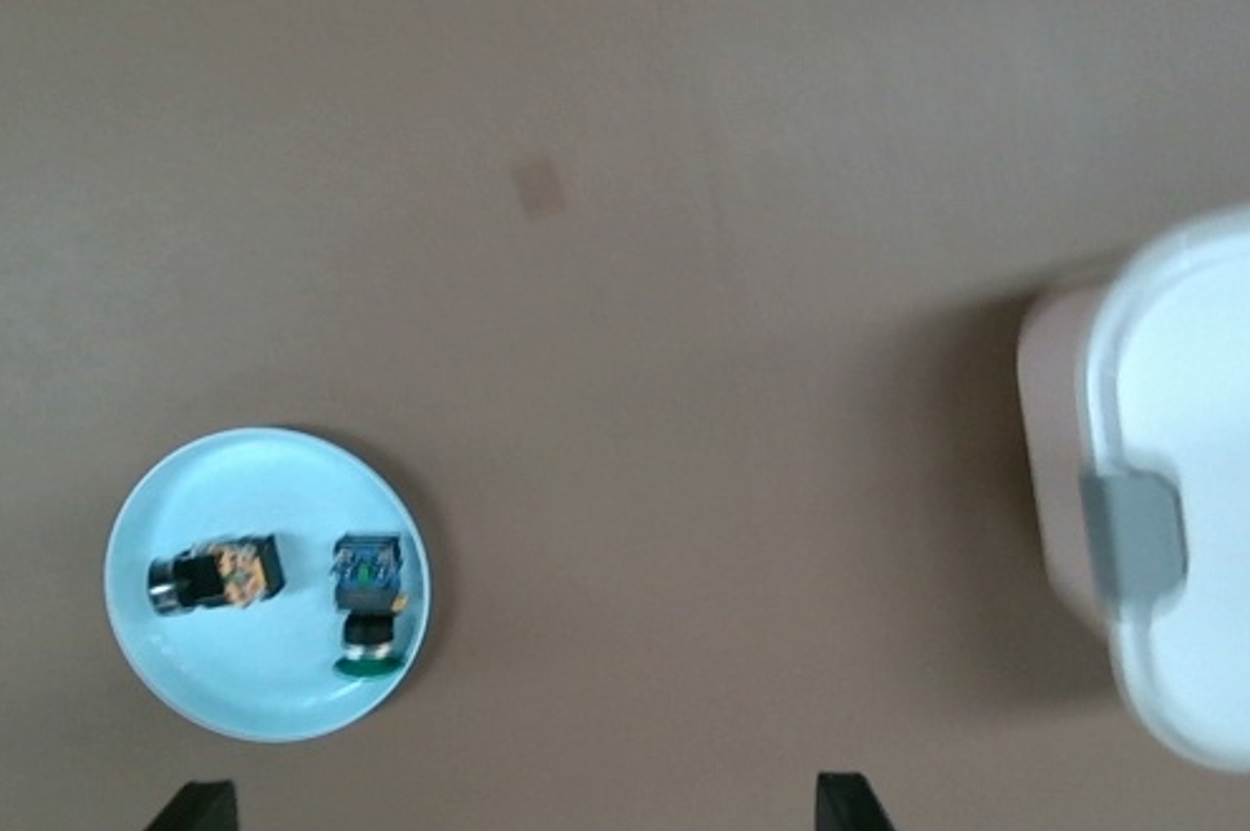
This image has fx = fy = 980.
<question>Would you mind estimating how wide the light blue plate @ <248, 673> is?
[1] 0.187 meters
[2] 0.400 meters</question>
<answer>1</answer>
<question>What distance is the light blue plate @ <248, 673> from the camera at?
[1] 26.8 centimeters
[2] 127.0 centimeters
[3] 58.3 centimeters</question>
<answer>3</answer>
